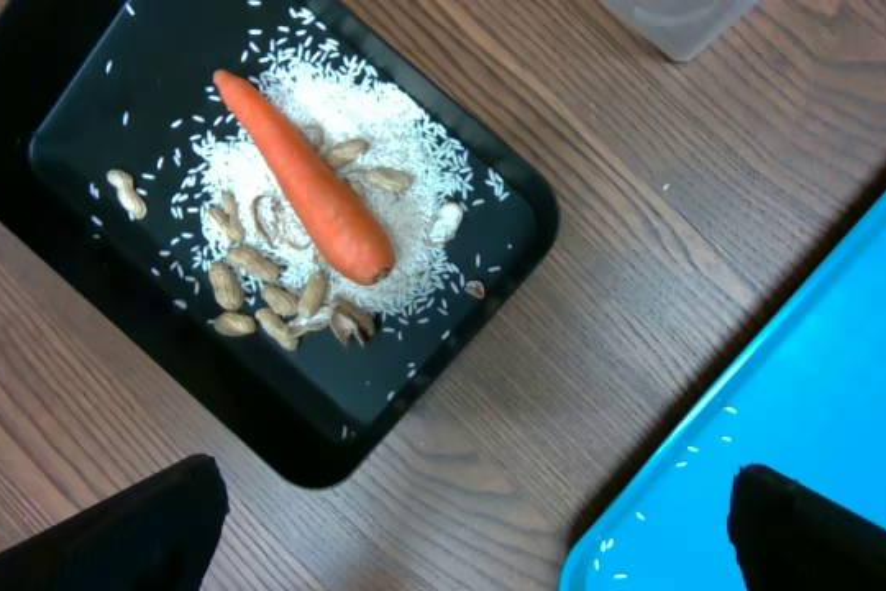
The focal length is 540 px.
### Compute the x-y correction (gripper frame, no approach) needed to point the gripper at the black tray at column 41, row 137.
23.9 centimeters left / 2.4 centimeters up

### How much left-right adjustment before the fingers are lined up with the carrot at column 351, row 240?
5.6 centimeters left

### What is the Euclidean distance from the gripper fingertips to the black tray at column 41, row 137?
33.0 centimeters

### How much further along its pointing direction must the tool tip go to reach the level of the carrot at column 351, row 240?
15.3 centimeters

